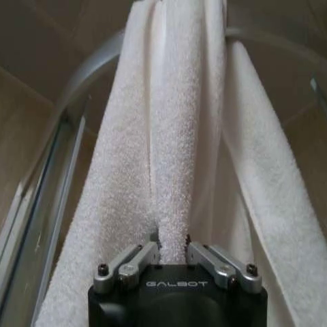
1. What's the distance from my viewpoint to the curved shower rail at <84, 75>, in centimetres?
Around 45.4 centimetres.
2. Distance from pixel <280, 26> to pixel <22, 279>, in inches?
Around 22.0 inches.
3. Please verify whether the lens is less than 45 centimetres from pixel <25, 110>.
No.
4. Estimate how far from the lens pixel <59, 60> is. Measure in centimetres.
Around 83.7 centimetres.
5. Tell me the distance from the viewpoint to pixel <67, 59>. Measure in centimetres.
Around 83.2 centimetres.
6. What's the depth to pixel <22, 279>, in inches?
Around 13.2 inches.
